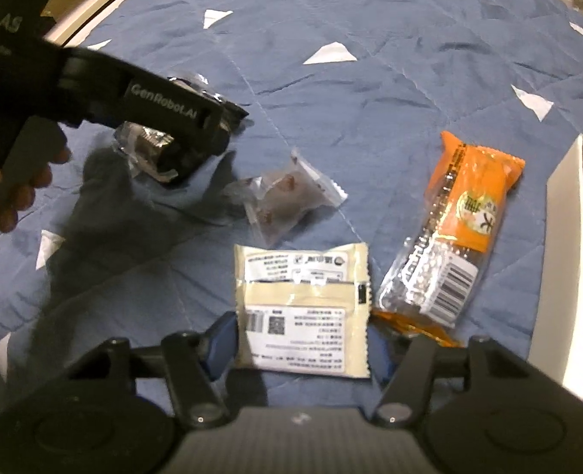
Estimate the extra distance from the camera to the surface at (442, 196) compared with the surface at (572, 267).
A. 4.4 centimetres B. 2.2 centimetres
A.
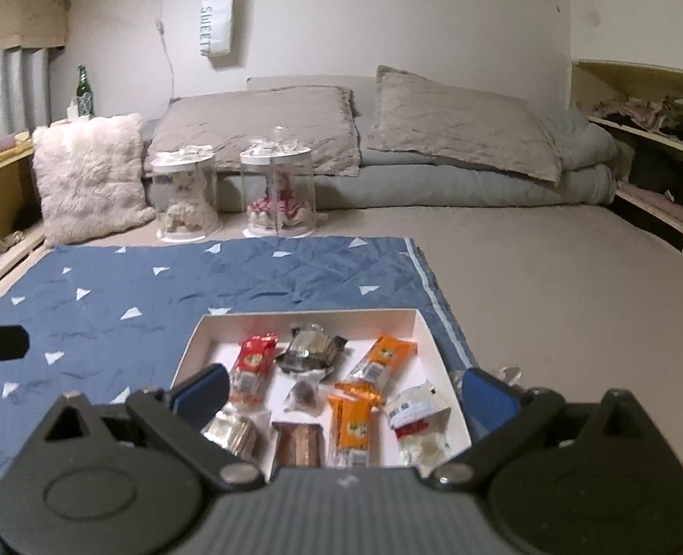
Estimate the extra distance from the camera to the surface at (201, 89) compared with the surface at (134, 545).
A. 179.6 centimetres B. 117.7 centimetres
B.
